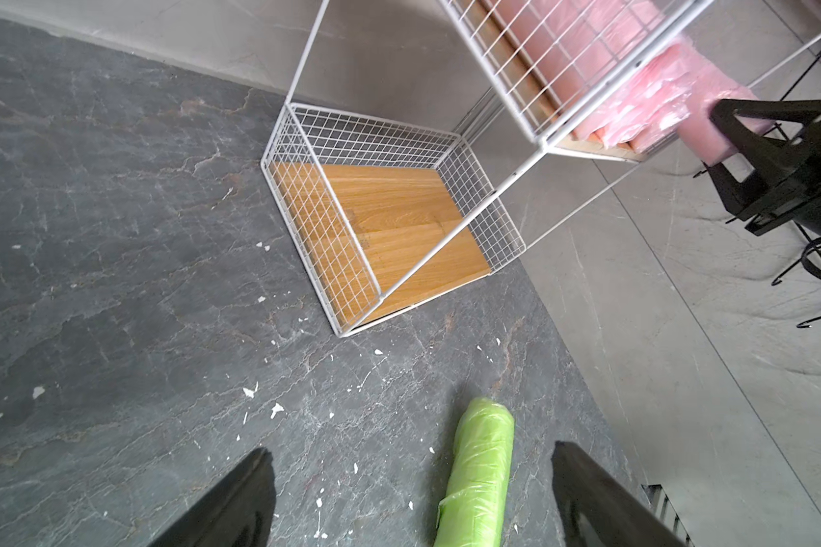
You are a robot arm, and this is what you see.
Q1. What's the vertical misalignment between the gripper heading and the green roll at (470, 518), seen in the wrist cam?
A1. down: 19.8cm

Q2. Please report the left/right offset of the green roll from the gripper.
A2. right: 4.6cm

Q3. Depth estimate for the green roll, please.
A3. 27.2cm

